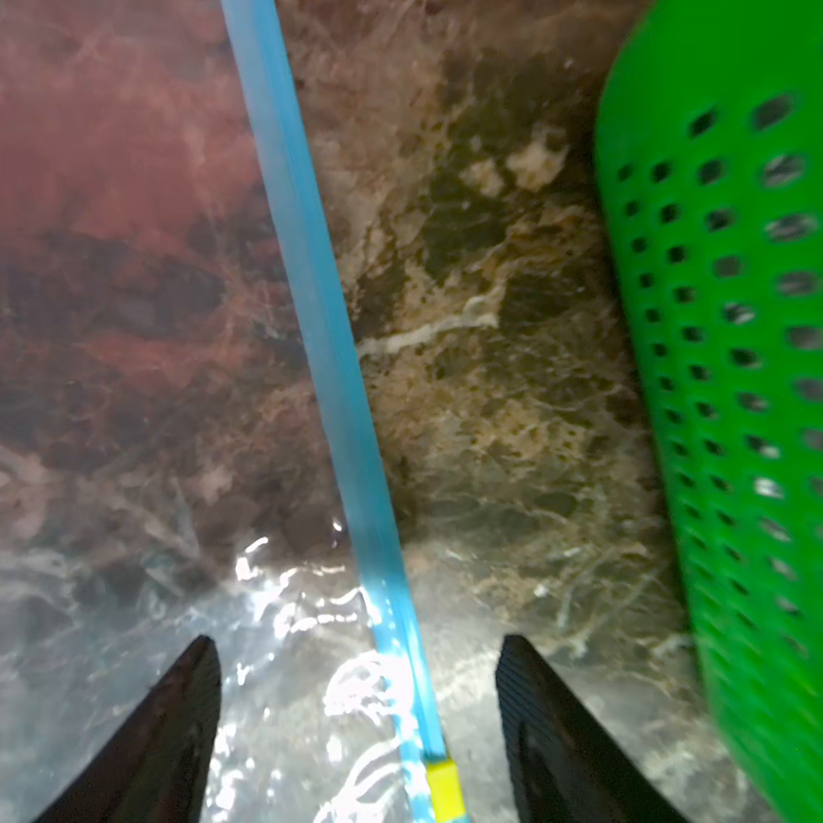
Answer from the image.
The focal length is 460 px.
Q: What's the lateral misalignment of the green basket @ (813, 135) relative to the jaws? Answer in cm. No need to be exact.
A: 6 cm to the right
Q: In its own camera frame, must the tool tip rise or drop to point straight at the green basket @ (813, 135)?
A: up
